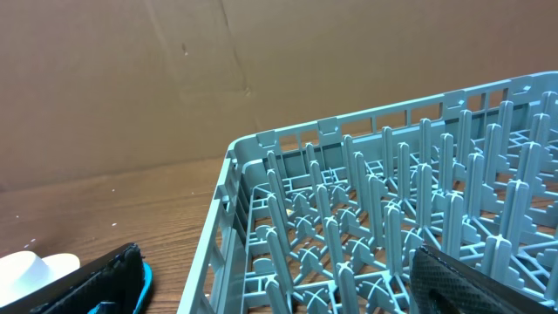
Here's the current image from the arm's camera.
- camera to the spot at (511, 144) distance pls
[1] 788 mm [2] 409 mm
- 2
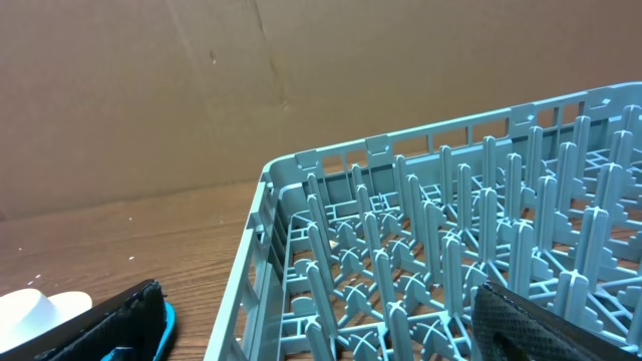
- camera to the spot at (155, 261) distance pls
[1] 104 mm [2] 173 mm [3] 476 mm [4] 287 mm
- 3
